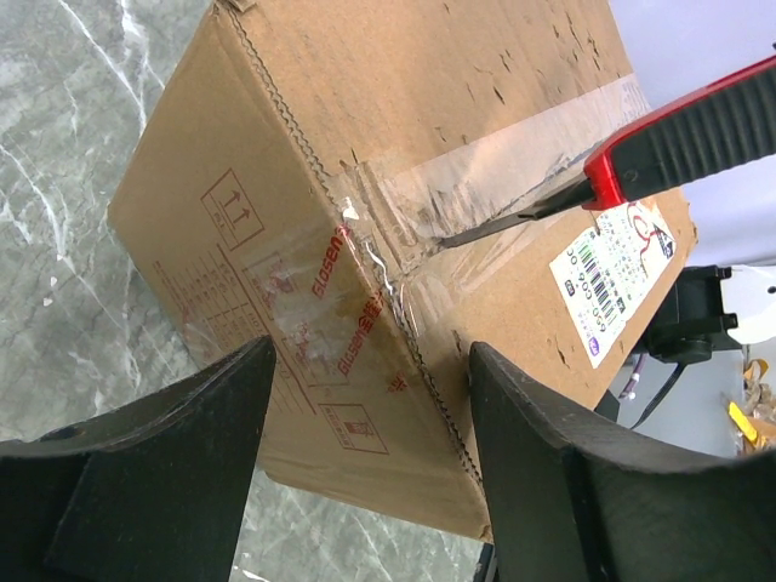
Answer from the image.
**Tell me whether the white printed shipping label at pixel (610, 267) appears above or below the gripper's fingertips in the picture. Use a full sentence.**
In the picture, the white printed shipping label at pixel (610, 267) is above the gripper's fingertips.

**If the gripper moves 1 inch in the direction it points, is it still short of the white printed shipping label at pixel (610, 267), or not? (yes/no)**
Yes

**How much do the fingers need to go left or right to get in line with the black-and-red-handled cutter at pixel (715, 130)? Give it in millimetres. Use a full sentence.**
The left/right displacement of the black-and-red-handled cutter at pixel (715, 130) relative to the tool tip is 72 millimetres to the right.

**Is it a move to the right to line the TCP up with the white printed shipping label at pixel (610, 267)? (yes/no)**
Yes

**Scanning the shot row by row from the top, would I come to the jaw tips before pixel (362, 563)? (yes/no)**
Yes.

